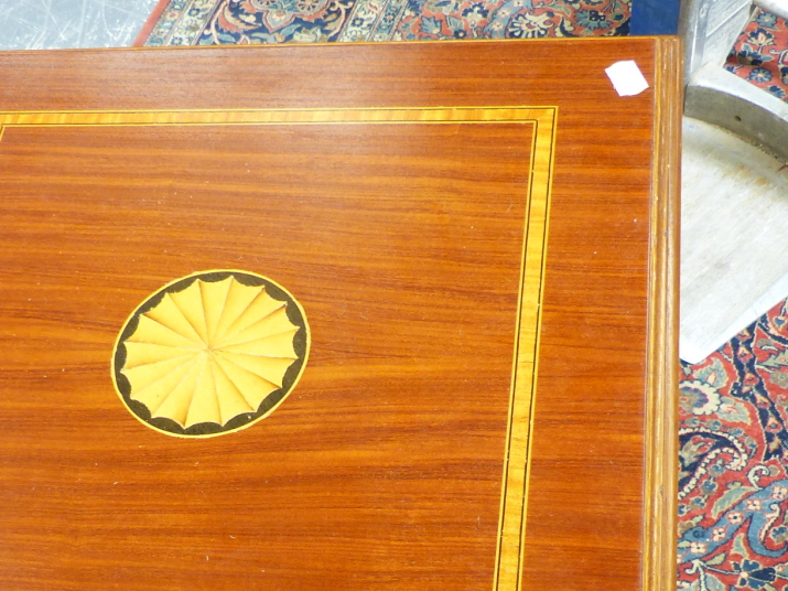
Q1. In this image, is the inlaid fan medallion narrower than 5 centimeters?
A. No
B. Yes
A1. A.

